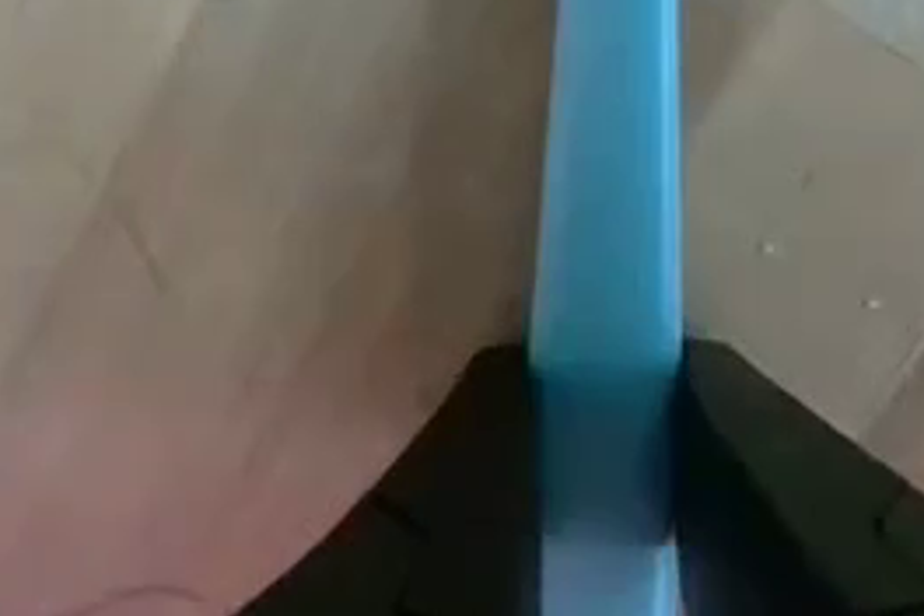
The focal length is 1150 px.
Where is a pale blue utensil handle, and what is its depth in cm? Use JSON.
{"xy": [610, 225], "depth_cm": 9.5}
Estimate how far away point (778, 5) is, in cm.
9.7
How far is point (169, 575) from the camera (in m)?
0.111
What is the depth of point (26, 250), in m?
0.100
